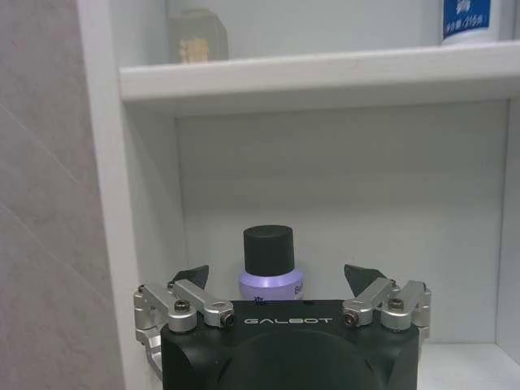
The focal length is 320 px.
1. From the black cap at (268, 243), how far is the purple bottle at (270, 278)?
2.3 centimeters
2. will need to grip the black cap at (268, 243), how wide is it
3.3 centimeters
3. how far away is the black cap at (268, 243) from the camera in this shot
20.8 centimeters
